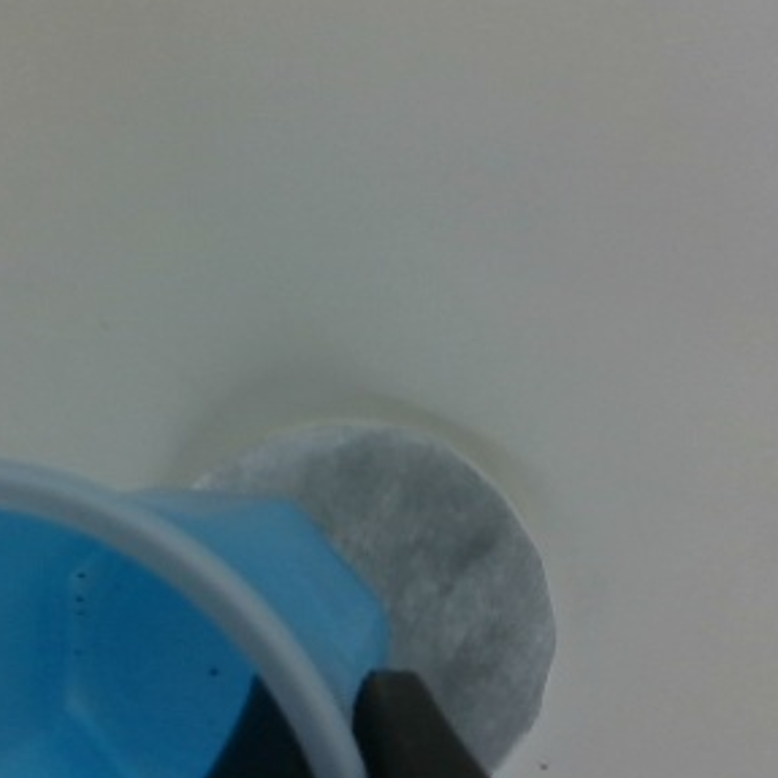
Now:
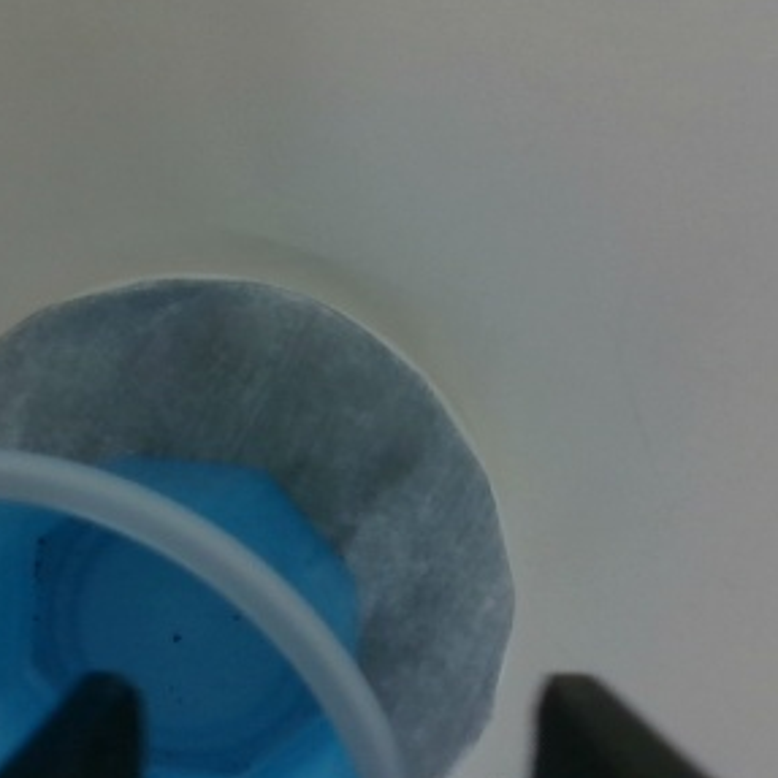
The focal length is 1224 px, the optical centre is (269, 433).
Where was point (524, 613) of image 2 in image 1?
[563, 649]
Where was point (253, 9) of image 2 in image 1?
[398, 257]
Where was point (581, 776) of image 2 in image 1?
on the gripper
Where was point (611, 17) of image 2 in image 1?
[623, 270]
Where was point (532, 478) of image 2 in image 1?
[569, 559]
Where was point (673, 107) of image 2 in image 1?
[662, 326]
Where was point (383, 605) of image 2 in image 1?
[469, 637]
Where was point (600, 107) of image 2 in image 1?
[616, 324]
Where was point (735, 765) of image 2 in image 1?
[703, 756]
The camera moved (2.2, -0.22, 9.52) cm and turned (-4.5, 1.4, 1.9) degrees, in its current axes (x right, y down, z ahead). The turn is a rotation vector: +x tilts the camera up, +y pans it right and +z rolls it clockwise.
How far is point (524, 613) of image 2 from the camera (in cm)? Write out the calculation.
Same point in image 1: (563, 649)
Lens distortion: small
Without the rotation = (563, 649) rotated by (4.5, -1.4, -1.9) degrees = (534, 541)
Parallax in y = 541 - 613 = -72 px
Pixels from centre = 541 - 433 = 108 px
Depth = (focal length · move down - pixels from centre · move ahead) / parallax = (1224 · (-0.22) - 108 · 9.52) / (-72) = (-269.28 - 1028.16) / (-72) = -1297.44 / (-72) = 18.0 cm
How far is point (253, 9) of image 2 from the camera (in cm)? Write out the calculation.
Same point in image 1: (398, 257)
Lens distortion: small
Without the rotation = (398, 257) rotated by (4.5, -1.4, -1.9) degrees = (362, 154)
Parallax in y = 154 - 9 = 145 px
Pixels from centre = 154 - 433 = -279 px
Depth = (focal length · move down - pixels from centre · move ahead) / parallax = (1224 · (-0.22) - (-279) · 9.52) / 145 = (-269.28 - (-2656.08)) / 145 = 2386.8 / 145 = 16.5 cm
